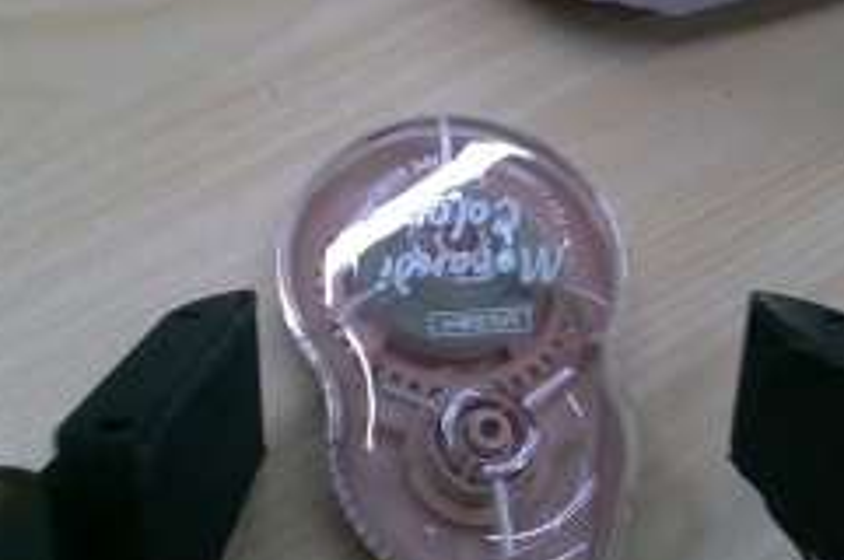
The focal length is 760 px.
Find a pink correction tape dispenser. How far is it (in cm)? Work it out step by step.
Pixel: (450, 260)
Edges: (329, 434), (626, 412)
Apparent size = √((626 − 329)² + (434 − 412)²) = 298 px
Actual size ≈ 4.1 cm
Distance = focal length × actual size / apparent size = 760 × 4.1 / 298 = 10.5 cm
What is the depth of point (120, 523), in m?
0.065
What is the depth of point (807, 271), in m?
0.133
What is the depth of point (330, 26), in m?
0.151
